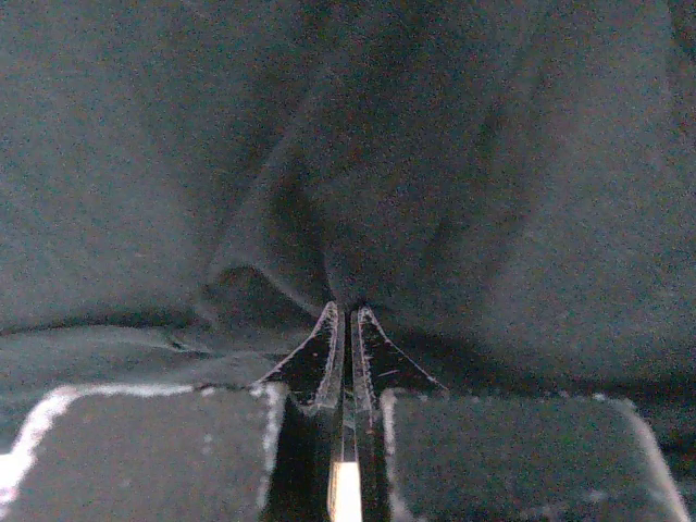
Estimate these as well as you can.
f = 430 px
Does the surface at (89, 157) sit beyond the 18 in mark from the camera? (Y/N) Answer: N.
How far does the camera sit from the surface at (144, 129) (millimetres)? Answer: Approx. 169 mm.
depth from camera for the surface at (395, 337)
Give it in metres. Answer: Approx. 0.169 m.
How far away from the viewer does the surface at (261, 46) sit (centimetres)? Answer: Approx. 13.9 cm.
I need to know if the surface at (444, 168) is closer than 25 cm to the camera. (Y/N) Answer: Y.
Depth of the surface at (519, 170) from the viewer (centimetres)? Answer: Approx. 13.1 cm.
